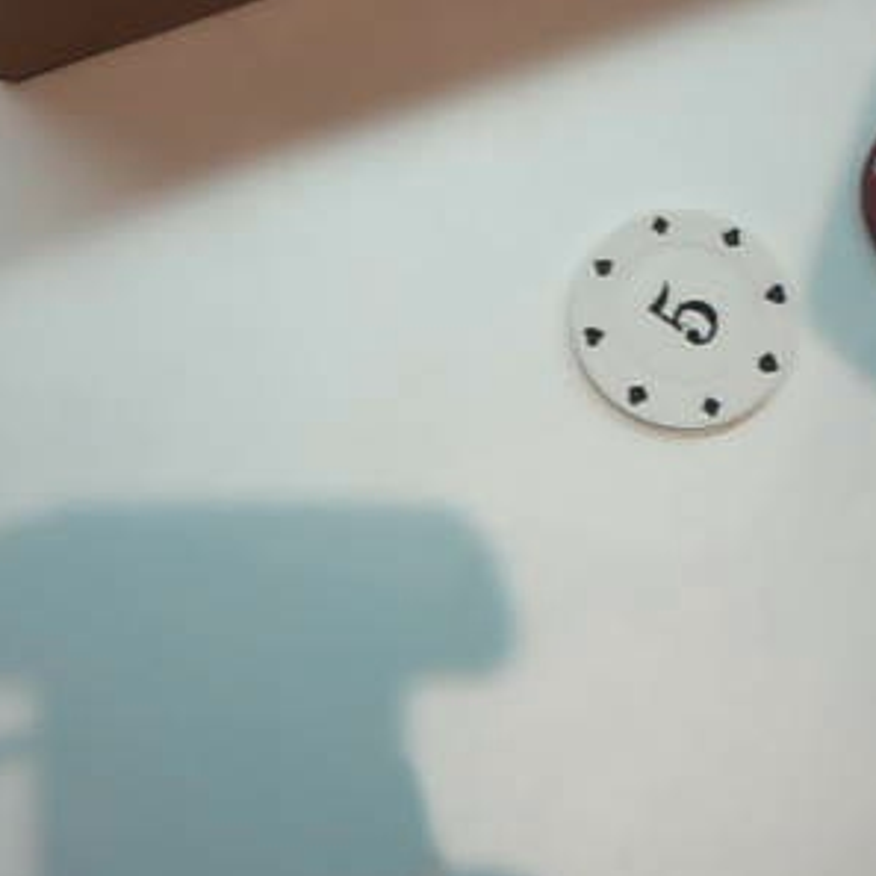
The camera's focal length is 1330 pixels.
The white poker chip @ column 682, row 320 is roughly 39 mm across.
